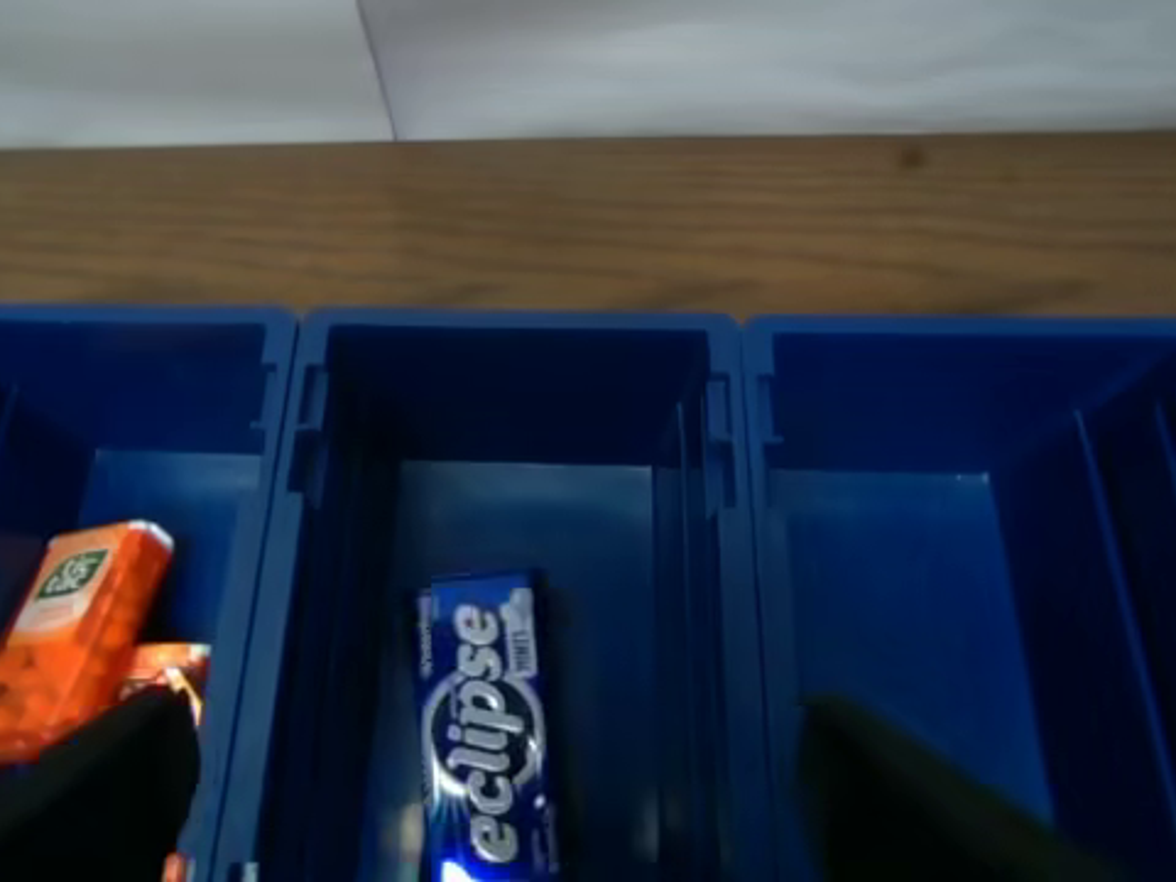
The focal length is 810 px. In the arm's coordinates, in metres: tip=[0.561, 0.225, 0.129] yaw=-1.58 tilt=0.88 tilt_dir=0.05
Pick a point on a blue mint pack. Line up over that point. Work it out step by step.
Blue mint pack: at (483, 726)
Spot straight below the gripper: (535, 733)
Gap right in the picture ≈ -0.012 m
Gap up in the picture ≈ 0.002 m
Picture right, in the arm's axes = (cos(yaw), sin(yaw)) = (cos(-1.58), sin(-1.58)) = (-0.009, -1.000)
Picture up, in the arm's axes = (-sin(yaw), cos(yaw)) = (1.000, -0.009)
Move = gap right × picture right + gap up × picture up = -0.012 × (-0.009, -1.000) + 0.002 × (1.000, -0.009) = (0.002, 0.012) m
New position = tip + move = (0.561, 0.225) + (0.002, 0.012) = (0.563, 0.237) m
Distance to move = √(0.002² + 0.012²) = 0.012 m
Lined up before the move (within 0.02 m)? 0.012 < 0.02, so yes
